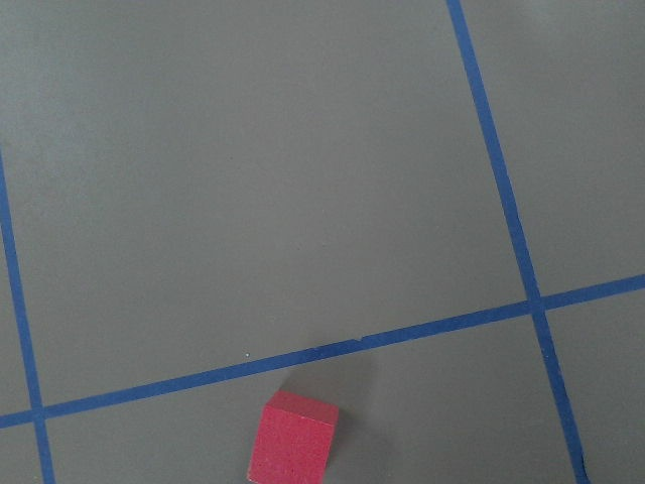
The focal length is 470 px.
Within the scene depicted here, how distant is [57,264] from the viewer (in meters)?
0.389

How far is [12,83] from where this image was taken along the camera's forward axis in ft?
1.327

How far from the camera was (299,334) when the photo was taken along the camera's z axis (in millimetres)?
365

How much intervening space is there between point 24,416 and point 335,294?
0.906 feet

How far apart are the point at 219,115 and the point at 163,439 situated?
0.865 ft

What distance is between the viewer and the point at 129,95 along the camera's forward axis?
392 millimetres

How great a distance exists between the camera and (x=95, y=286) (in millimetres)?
384

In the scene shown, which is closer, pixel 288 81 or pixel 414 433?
pixel 414 433

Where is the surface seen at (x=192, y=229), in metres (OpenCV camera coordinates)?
(-0.105, -0.012, 0.379)

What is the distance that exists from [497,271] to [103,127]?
34.0 centimetres

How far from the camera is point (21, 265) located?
39.2 centimetres

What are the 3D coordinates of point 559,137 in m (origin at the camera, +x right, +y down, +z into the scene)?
(0.180, -0.081, 0.354)

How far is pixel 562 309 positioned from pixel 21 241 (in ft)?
1.436

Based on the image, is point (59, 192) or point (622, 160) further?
point (59, 192)

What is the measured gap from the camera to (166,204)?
0.383 meters

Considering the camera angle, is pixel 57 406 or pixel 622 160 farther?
pixel 57 406

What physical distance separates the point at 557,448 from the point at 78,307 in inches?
15.29

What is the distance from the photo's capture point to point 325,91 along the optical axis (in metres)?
0.375

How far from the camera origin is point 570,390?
342mm

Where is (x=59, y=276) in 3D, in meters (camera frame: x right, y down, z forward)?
(-0.218, 0.027, 0.388)

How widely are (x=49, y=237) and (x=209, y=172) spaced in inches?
5.76
